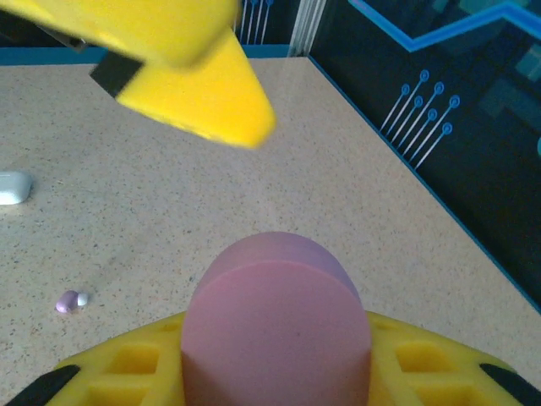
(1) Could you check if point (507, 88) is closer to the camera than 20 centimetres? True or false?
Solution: false
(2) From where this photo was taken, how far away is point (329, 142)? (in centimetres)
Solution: 58.9
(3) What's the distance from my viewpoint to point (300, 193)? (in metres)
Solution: 0.495
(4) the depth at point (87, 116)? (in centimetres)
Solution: 49.8
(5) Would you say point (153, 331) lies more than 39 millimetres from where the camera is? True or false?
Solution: true
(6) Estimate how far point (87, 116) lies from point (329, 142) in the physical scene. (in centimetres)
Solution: 39.3
